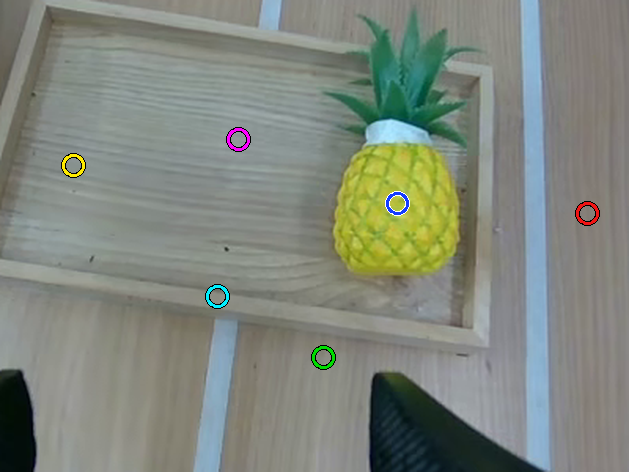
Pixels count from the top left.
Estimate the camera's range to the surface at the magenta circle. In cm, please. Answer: 33.2
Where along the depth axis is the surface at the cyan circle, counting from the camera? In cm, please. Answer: 29.1
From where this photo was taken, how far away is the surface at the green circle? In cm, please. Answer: 31.3
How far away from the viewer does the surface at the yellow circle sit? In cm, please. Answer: 31.4
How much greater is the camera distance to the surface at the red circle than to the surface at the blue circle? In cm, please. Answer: 8.7
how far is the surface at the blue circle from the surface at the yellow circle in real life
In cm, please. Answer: 17.0
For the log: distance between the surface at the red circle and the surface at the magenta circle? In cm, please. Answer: 20.4
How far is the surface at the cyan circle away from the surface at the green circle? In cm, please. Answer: 6.5
